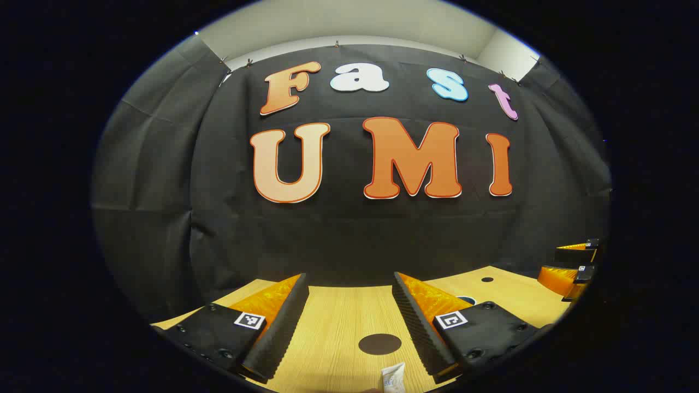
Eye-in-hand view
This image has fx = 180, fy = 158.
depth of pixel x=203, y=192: 19.4 inches
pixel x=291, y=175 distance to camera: 23.4 inches
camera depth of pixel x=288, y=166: 23.4 inches
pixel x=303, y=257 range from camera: 23.6 inches
